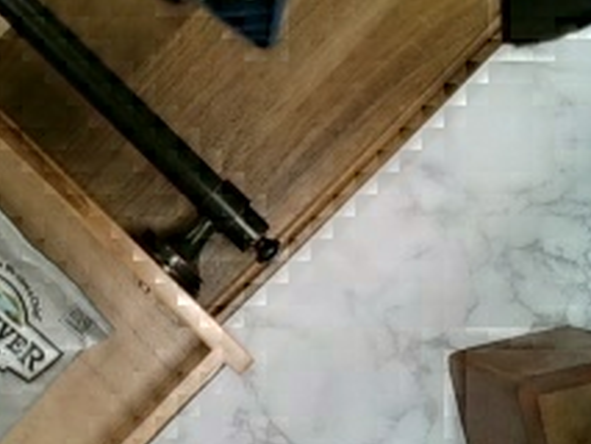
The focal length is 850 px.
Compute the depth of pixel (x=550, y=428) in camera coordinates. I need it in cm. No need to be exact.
around 47 centimeters
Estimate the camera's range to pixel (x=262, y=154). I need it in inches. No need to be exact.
around 21 inches
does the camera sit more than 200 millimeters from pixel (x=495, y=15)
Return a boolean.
true
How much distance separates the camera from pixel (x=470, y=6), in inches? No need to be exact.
around 22 inches
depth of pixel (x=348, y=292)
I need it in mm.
around 557 millimeters
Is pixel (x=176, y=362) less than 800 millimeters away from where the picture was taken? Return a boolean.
true
